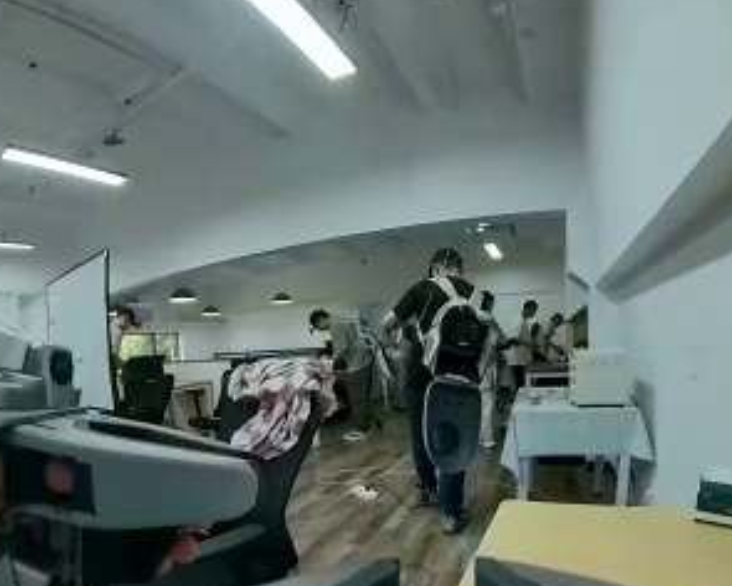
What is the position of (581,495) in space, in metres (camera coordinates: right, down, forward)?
(1.447, 1.336, 2.008)

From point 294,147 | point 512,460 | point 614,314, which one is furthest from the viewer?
point 294,147

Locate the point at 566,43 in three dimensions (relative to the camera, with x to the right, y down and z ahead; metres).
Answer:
(1.296, -1.829, 2.271)

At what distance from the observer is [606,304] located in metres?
2.51

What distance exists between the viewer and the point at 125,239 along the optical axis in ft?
17.61

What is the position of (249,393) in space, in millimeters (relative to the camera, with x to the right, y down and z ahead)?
(-433, 351, 1335)

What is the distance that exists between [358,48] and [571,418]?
2999 millimetres

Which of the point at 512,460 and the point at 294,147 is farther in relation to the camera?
the point at 294,147

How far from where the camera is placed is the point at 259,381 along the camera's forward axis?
53.10 inches

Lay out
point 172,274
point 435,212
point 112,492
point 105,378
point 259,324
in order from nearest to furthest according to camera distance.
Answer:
point 112,492 → point 105,378 → point 435,212 → point 172,274 → point 259,324

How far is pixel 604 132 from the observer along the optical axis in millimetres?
1754

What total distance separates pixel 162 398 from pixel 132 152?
3343 mm

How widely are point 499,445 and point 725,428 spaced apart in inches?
115.87

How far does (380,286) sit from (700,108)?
4.79 m

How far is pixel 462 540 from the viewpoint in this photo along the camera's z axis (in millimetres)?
1692

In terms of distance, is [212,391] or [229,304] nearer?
[212,391]

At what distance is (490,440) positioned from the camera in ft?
11.32

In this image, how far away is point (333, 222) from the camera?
3799 mm

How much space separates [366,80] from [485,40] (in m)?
1.10

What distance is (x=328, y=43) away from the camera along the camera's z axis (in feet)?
6.82

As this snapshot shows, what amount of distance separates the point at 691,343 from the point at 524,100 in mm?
2758

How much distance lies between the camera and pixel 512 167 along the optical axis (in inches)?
120.16

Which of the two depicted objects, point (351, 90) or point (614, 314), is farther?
point (351, 90)
